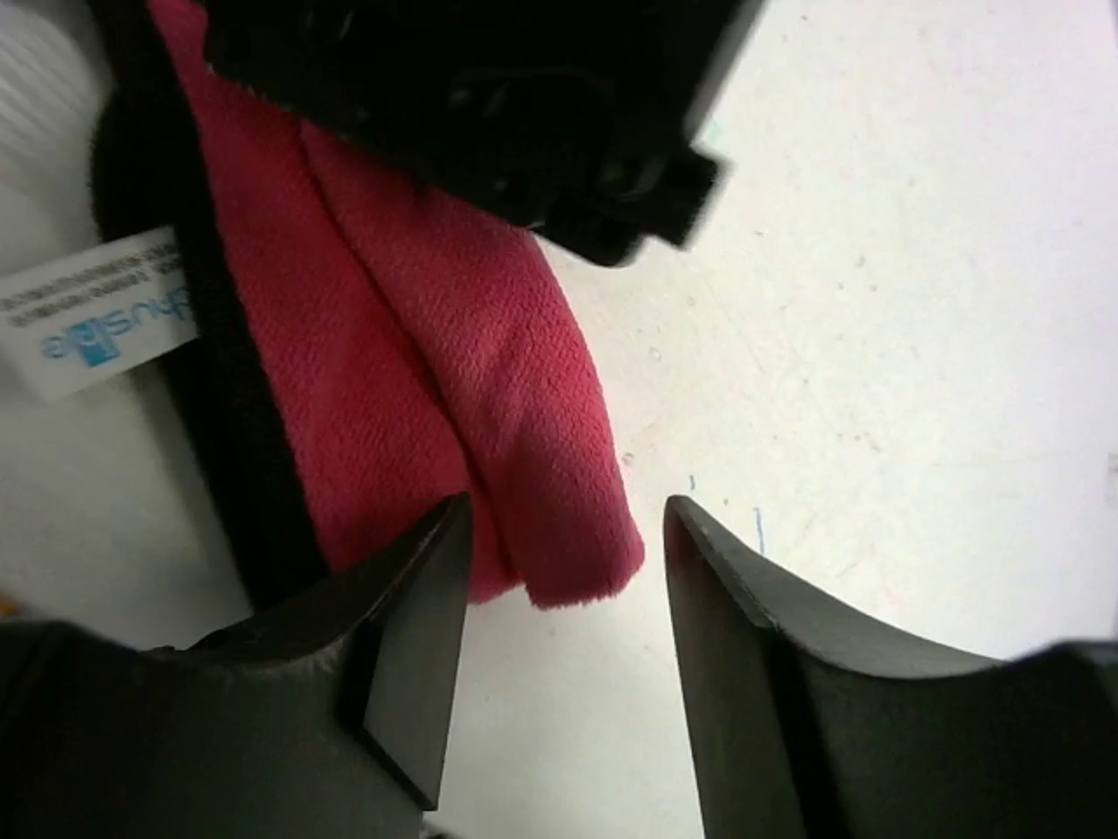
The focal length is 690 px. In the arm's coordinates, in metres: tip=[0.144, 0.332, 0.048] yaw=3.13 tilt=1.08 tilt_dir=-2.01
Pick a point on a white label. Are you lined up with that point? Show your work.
White label: pixel (88, 315)
Where the gripper would land, going straight down: (566, 513)
Offset right in the picture ≈ -0.086 m
Offset up in the picture ≈ 0.040 m
Picture right, in the arm's axes = (cos(yaw), sin(yaw)) = (cos(3.13), sin(3.13)) = (-1.000, 0.012)
Picture up, in the arm's axes = (-sin(yaw), cos(yaw)) = (-0.012, -1.000)
Move = offset right × picture right + offset up × picture up = -0.086 × (-1.000, 0.012) + 0.040 × (-0.012, -1.000) = (0.086, -0.041) m
New position = tip + move = (0.144, 0.332) + (0.086, -0.041) = (0.230, 0.291) m
Length of the move = √(0.086² + (-0.041)²) = 0.095 m
Lined up (within 0.02 m)? 0.095 ≥ 0.02, so no
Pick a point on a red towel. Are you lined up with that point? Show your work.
Red towel: pixel (428, 366)
Where the gripper would land, going straight down: (566, 513)
Offset right in the picture ≈ -0.025 m
Offset up in the picture ≈ 0.032 m
Picture right, in the arm's axes = (cos(yaw), sin(yaw)) = (cos(3.13), sin(3.13)) = (-1.000, 0.012)
Picture up, in the arm's axes = (-sin(yaw), cos(yaw)) = (-0.012, -1.000)
Move = offset right × picture right + offset up × picture up = -0.025 × (-1.000, 0.012) + 0.032 × (-0.012, -1.000) = (0.025, -0.032) m
New position = tip + move = (0.144, 0.332) + (0.025, -0.032) = (0.169, 0.300) m
Length of the move = √(0.025² + (-0.032)²) = 0.041 m
Lined up (within 0.02 m)? 0.041 ≥ 0.02, so no
